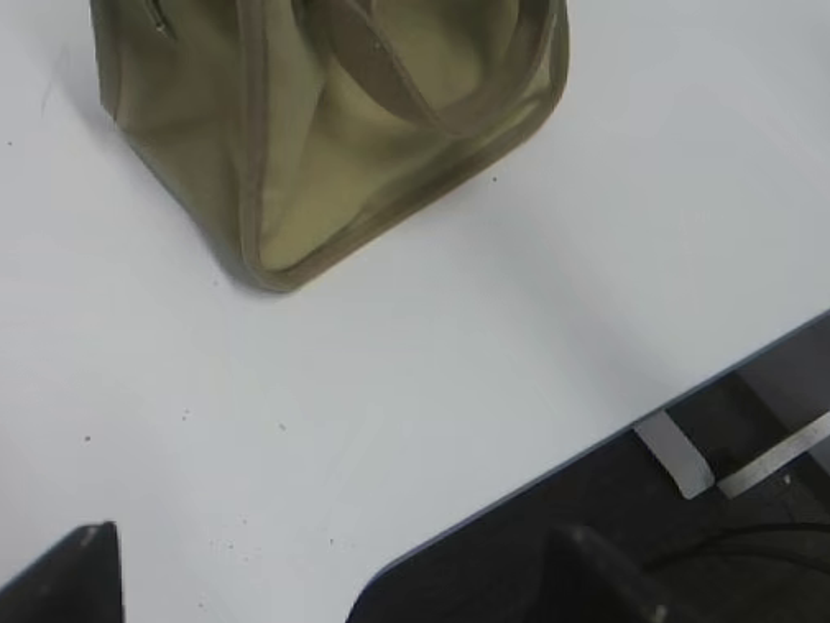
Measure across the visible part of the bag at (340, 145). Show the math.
Actual size ≈ 21.5 cm
Opposite edges: (133, 145), (516, 145)
Apparent size = 516 - 133 = 383 px
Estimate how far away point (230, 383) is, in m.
0.397
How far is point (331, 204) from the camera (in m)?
0.396
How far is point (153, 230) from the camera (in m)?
0.442
